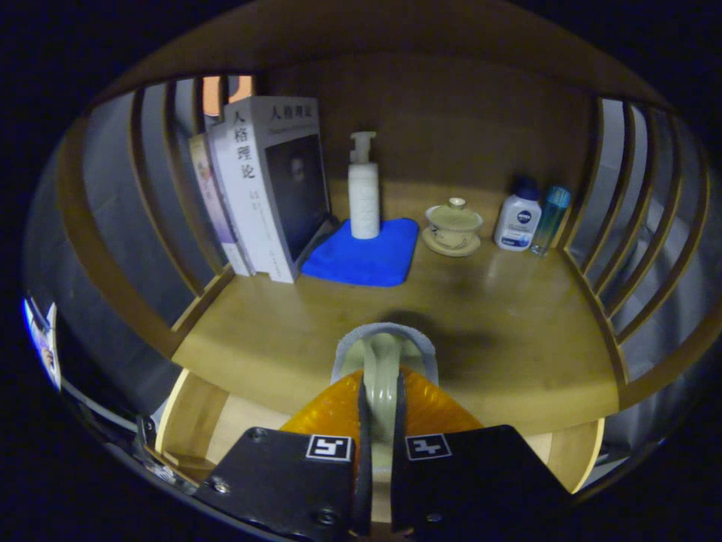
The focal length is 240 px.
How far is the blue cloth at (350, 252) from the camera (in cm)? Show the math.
Actual size ≈ 13.5 cm
Edge pixels: (312, 252), (413, 252)
Size in pixels = 413 - 312 = 101 px
Depth = focal length · actual size / size in pixels = 240 · 13.5 / 101 = 32.1 cm
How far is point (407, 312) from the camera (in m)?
0.264
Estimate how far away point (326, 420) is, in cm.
8.2
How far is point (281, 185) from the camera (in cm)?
24.0
